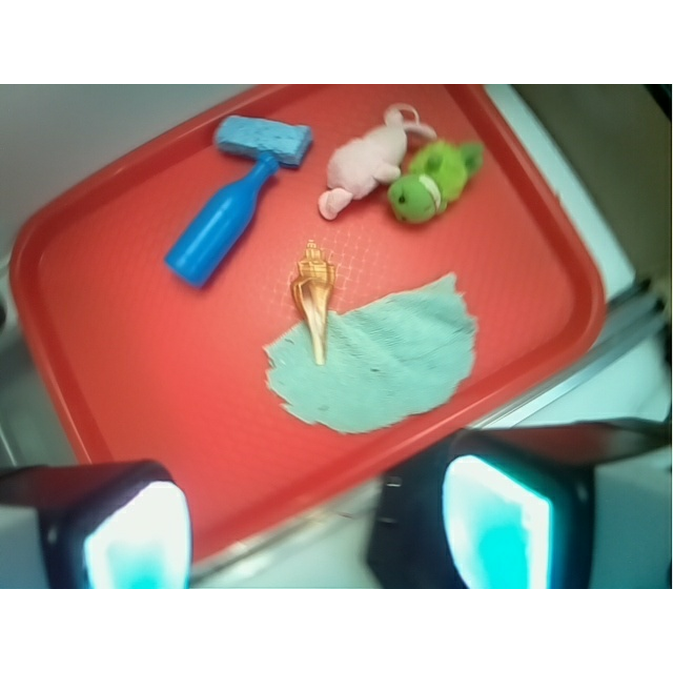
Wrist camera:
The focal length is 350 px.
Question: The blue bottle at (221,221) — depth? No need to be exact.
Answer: 236mm

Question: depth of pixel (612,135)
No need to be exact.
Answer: 217mm

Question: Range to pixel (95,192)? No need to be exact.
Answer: 255mm

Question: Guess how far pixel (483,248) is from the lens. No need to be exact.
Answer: 257mm

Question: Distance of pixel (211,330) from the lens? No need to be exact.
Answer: 255mm

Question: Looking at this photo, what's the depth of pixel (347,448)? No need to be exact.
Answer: 250mm

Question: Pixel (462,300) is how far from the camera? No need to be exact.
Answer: 253mm

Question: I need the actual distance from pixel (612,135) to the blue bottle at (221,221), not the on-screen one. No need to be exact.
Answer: 283mm

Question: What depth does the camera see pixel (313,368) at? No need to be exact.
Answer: 249mm

